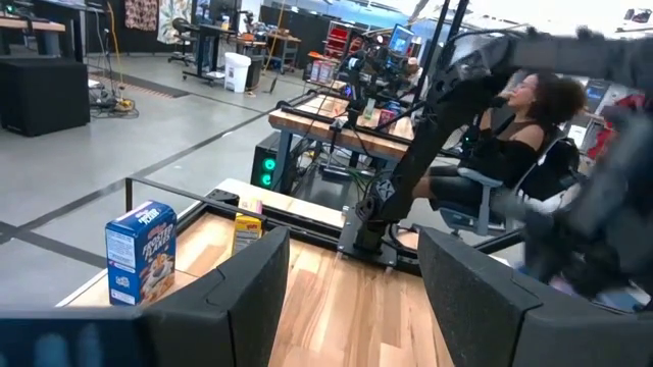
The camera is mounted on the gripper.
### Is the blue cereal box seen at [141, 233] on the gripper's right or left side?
left

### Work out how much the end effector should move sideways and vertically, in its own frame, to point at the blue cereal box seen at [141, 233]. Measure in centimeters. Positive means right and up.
[-22.3, -12.2]

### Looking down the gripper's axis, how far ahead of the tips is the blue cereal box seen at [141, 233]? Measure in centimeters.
23.3

